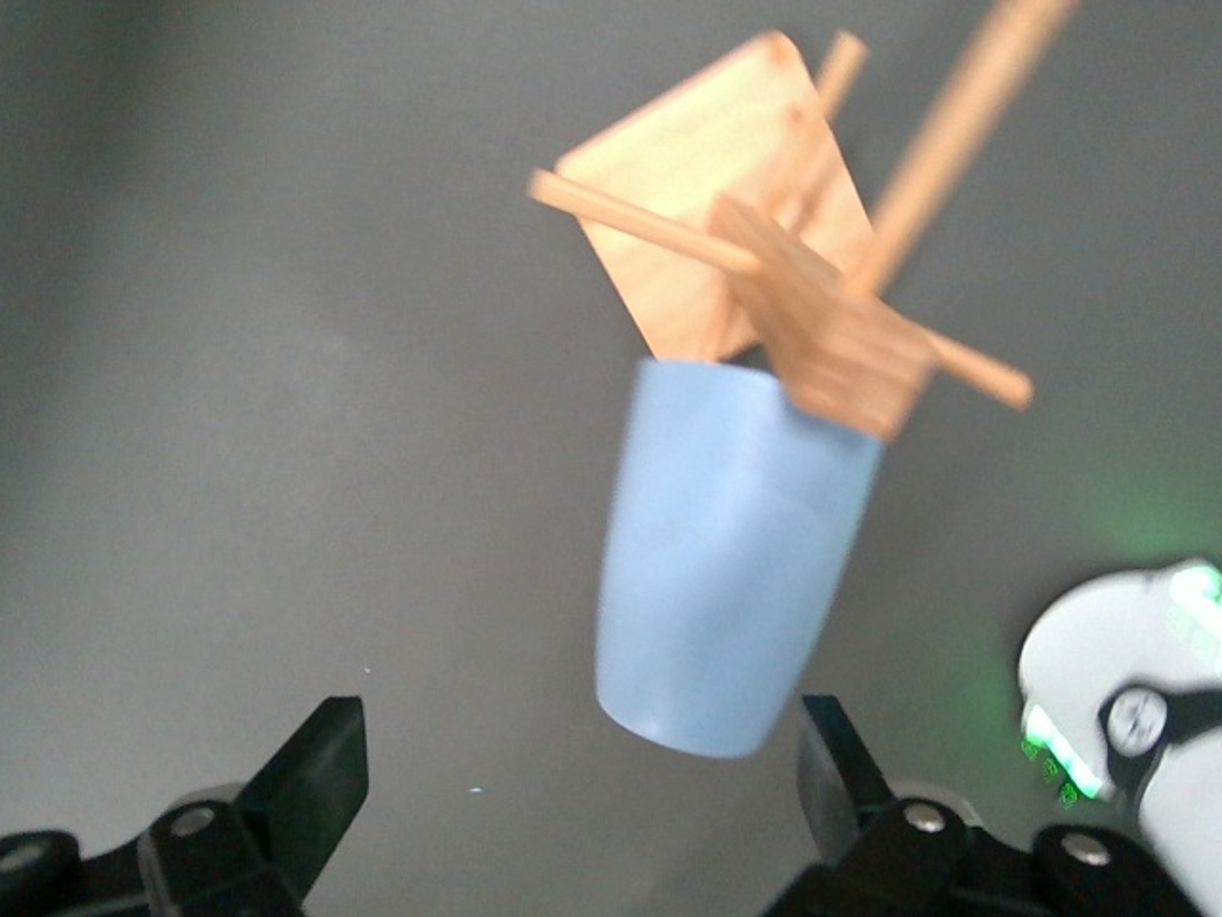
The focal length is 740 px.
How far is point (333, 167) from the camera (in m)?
0.47
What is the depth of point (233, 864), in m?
0.10
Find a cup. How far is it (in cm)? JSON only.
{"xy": [739, 488], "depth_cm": 19.6}
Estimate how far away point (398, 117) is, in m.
0.46
